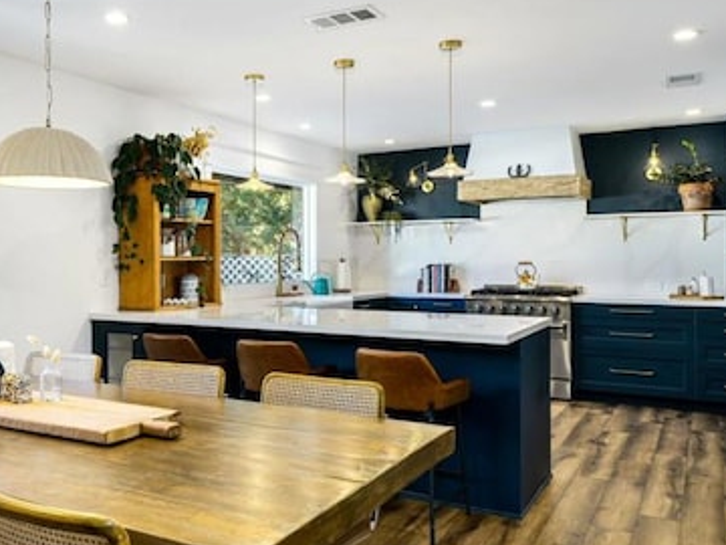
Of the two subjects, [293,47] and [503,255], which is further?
[503,255]

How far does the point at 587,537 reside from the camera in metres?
3.39

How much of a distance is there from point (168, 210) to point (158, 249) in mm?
271

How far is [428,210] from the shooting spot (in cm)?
785

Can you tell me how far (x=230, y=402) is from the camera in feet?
8.24

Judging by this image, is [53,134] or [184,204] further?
[184,204]

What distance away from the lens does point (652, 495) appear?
4.03 m

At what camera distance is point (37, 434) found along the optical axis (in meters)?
2.01

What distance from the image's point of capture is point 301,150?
23.1 feet

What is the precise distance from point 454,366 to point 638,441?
2.16m

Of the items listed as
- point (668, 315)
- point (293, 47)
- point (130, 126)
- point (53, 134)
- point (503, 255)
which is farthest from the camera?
point (503, 255)

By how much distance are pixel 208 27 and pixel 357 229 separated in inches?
183

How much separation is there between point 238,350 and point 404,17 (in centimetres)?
185

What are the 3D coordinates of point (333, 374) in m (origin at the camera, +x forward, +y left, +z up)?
(3.86, 0.16, -0.53)

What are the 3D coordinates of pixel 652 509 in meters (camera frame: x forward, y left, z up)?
(3.81, -1.40, -1.16)

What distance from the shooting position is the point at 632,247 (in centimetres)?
703

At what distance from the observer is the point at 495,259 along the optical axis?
7582 mm

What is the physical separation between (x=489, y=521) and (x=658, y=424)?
8.95ft

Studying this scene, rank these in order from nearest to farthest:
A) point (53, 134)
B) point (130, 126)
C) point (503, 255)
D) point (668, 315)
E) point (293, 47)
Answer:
point (53, 134) < point (293, 47) < point (130, 126) < point (668, 315) < point (503, 255)

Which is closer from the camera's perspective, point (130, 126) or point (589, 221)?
point (130, 126)

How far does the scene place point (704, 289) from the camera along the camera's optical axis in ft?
21.7

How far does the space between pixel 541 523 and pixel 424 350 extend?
0.96 meters

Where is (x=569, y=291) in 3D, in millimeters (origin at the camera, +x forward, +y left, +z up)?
(6948, -1845, -172)
